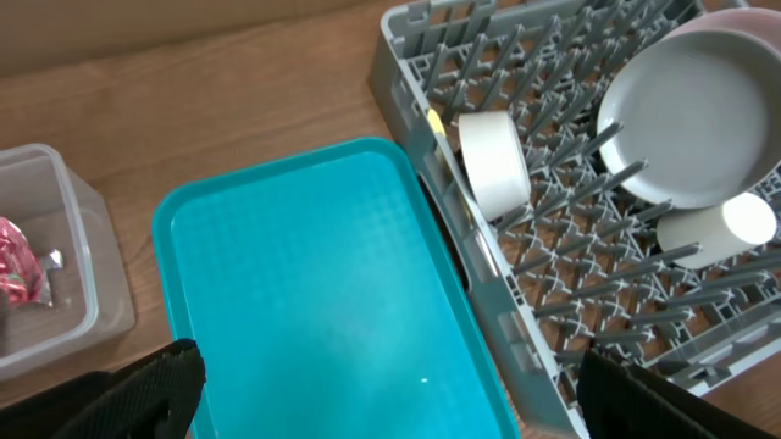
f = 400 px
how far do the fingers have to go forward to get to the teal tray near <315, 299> 11.2 in
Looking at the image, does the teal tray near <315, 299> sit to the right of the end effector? No
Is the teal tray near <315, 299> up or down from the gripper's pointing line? Down
